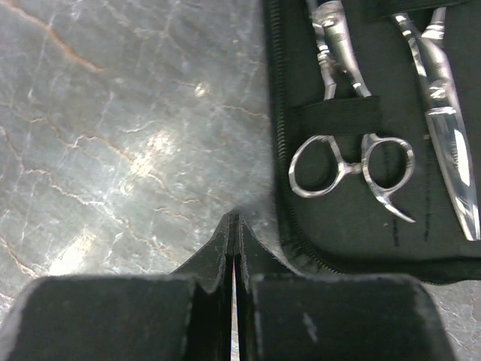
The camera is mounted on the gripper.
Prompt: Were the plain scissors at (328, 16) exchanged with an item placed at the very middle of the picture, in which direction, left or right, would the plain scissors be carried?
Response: left

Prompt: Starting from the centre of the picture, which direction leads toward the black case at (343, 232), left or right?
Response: right

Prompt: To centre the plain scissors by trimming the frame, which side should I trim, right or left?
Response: left

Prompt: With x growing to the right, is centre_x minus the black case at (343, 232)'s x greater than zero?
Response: no

